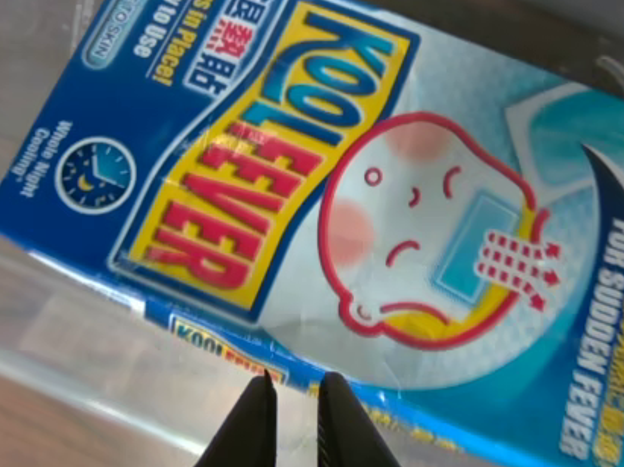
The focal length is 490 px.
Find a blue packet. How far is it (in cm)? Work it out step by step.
Location: (377, 206)
Edges: (293, 386), (429, 27)
Apparent size = √((429 - 293)² + (386 - 27)²) = 384 px
Real size ≈ 10.8 cm
Depth = focal length × real size / apparent size = 490 × 10.8 / 384 = 13.8 cm
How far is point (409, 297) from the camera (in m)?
0.131
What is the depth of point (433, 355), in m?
0.129
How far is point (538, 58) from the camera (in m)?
0.160
